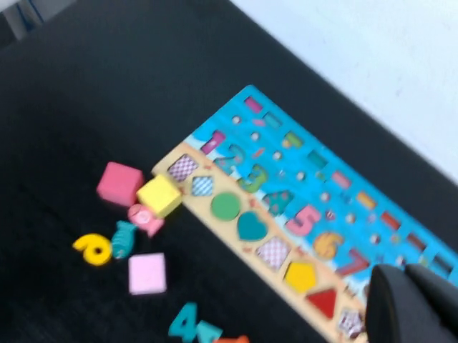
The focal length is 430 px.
Can I get the width of the teal heart? In centimetres, please.
Roughly 3.3cm.
Need depth of the teal heart from the camera. In centimetres, please.
Roughly 50.0cm.
